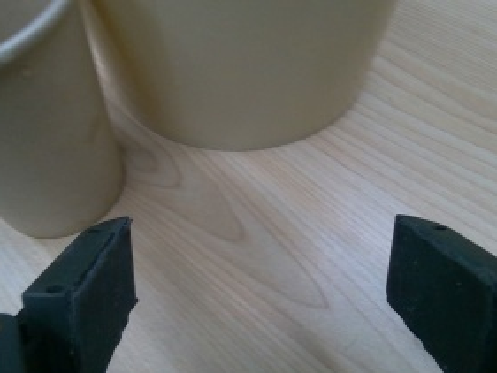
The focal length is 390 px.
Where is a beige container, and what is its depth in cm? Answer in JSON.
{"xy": [239, 71], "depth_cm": 13.3}
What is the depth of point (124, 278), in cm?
8.1
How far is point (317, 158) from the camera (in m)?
0.17
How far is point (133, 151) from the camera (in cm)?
17.3
